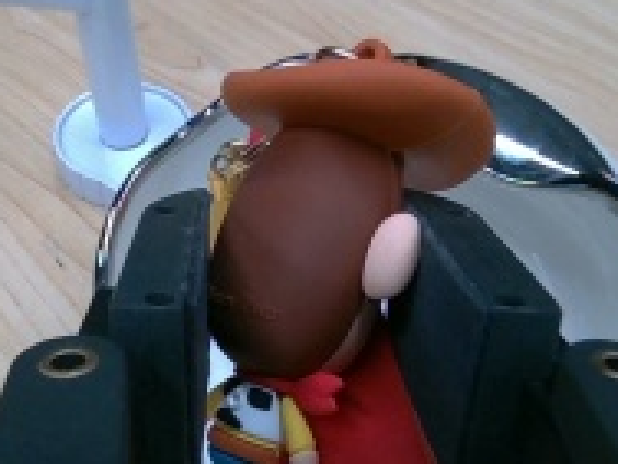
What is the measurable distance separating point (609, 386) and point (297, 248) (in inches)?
1.54

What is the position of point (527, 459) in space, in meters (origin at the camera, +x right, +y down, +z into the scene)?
(0.023, 0.024, 0.078)

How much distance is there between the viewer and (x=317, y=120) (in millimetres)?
97

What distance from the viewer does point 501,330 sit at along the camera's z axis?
0.07 m

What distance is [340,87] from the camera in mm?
94

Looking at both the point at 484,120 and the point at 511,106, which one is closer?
the point at 484,120

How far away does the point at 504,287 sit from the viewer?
78 millimetres

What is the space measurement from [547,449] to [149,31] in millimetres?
320

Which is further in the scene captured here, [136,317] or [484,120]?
[484,120]

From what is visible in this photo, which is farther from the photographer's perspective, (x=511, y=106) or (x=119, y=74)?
(x=119, y=74)

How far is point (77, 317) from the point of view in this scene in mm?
253

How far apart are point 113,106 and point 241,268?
0.19 m

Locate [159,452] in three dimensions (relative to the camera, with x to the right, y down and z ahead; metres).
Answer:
(-0.016, 0.024, 0.076)

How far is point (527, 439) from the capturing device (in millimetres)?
78

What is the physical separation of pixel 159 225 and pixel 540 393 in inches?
1.96

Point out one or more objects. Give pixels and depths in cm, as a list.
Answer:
- shiny metal bowl (606, 241): 15.6 cm
- cowboy figurine (297, 241): 9.2 cm

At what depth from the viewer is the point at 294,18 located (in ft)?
1.19

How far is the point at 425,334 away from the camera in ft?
0.29
